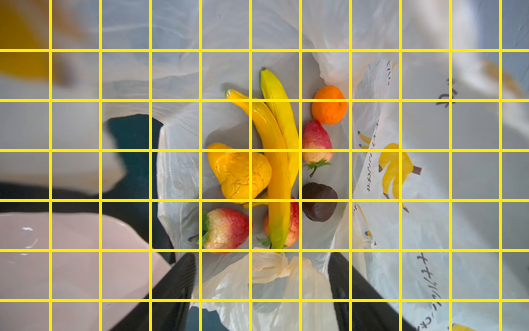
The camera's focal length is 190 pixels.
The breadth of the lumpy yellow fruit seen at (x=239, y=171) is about 61 millimeters.
